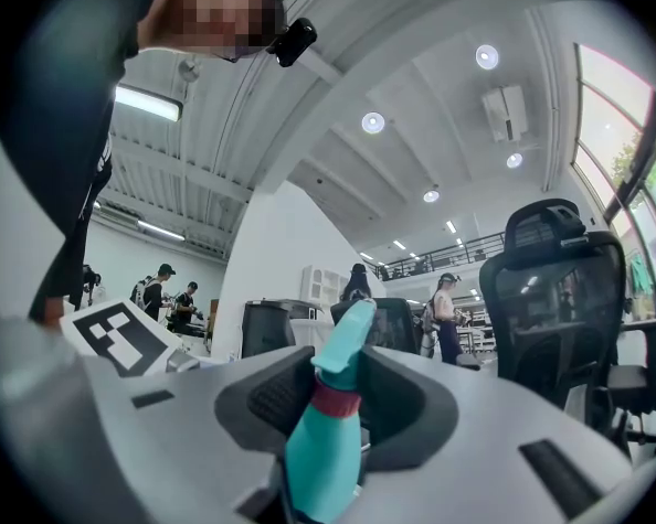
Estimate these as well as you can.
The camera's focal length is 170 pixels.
Give me the range from the camera to the spot at pixel [454, 226]. [m] Leave out the unit.
4.82
Quick sanity check: the pink collar seen at [337, 400] more than 0.06 meters out from the camera? Answer yes or no.
Yes
What depth does the camera see the spot at pixel [211, 245] at in m? Leave out the unit.
3.63
